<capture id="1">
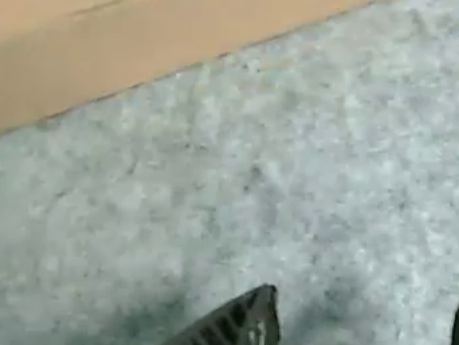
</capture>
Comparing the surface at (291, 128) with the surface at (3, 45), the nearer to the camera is the surface at (3, 45).
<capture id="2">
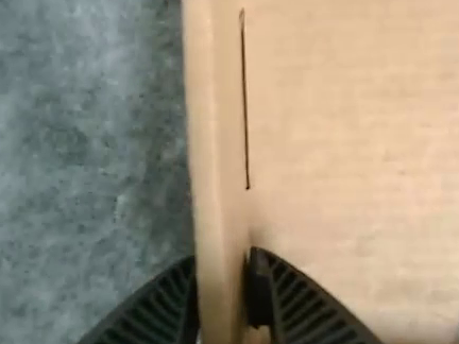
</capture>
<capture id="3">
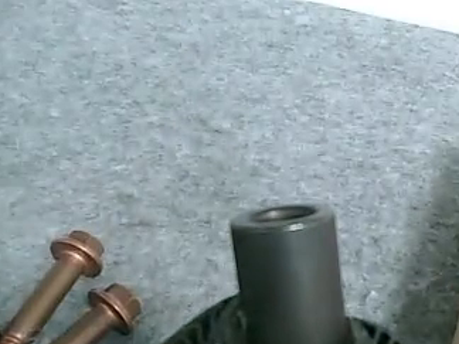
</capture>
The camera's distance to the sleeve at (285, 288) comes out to four inches.
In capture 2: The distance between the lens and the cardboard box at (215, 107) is four inches.
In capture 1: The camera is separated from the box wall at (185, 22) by six inches.
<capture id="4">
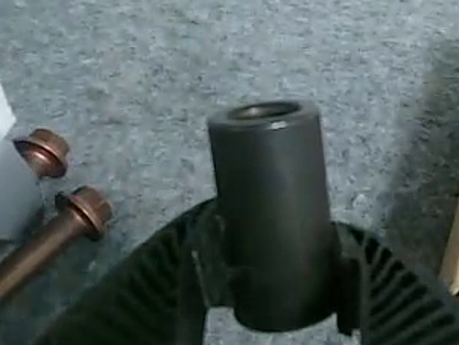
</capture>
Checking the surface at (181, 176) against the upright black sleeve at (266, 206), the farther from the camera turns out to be the surface at (181, 176).
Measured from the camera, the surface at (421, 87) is twelve inches away.
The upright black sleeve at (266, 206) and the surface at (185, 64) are eight inches apart.
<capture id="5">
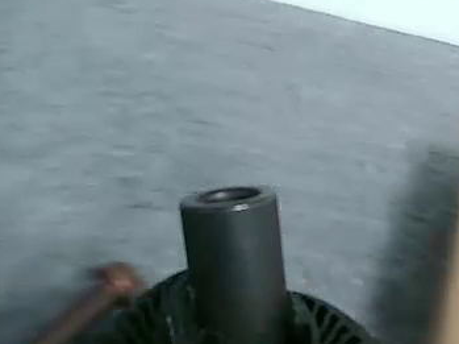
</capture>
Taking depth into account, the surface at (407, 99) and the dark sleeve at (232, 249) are eleven inches apart.
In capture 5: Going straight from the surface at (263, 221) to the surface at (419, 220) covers eight inches.
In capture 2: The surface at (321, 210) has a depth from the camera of five inches.
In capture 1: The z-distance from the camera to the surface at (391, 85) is seven inches.
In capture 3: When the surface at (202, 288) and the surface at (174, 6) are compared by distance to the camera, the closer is the surface at (202, 288).
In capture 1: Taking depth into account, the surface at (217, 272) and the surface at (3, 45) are three inches apart.
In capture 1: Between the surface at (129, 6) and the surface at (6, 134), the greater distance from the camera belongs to the surface at (6, 134).
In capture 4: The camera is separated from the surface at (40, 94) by eleven inches.
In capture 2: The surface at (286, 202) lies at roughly five inches from the camera.
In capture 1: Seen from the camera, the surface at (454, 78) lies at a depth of six inches.
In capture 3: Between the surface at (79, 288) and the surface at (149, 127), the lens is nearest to the surface at (79, 288).
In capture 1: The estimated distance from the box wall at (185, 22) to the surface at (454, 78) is three inches.
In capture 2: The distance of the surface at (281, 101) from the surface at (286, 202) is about one inch.
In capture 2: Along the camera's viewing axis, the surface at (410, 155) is five inches out.
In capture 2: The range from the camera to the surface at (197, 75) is four inches.
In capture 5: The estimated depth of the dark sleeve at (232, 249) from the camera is four inches.
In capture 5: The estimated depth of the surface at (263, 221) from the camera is four inches.
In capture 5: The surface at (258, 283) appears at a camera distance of four inches.
